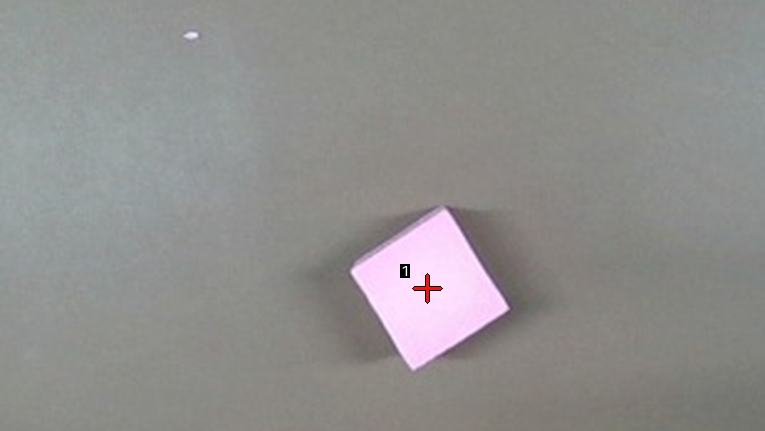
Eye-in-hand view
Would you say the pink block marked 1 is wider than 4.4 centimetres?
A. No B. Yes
B
